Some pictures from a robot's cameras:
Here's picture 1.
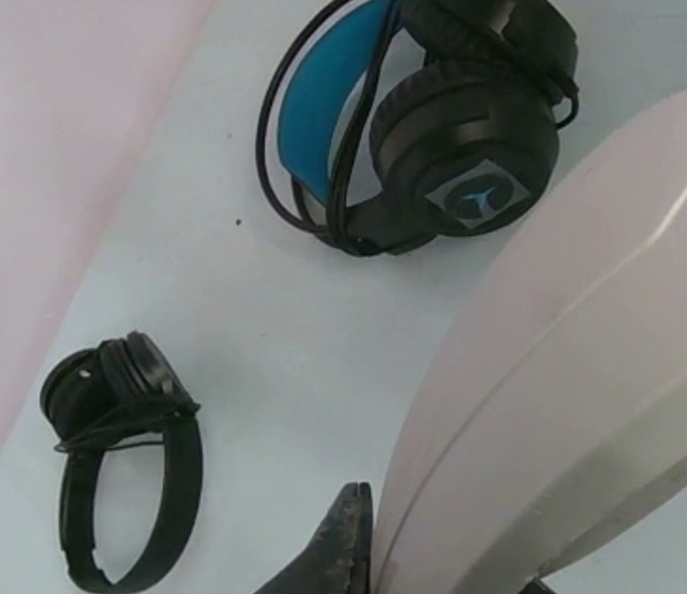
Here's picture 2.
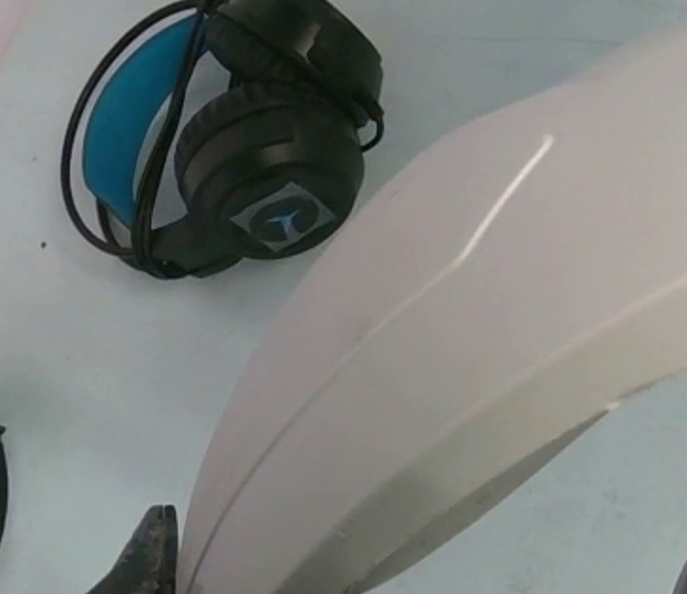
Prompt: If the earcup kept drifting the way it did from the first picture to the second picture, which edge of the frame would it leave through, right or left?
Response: left

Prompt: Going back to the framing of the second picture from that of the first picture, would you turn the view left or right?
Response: right

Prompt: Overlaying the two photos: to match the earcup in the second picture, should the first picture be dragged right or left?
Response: left

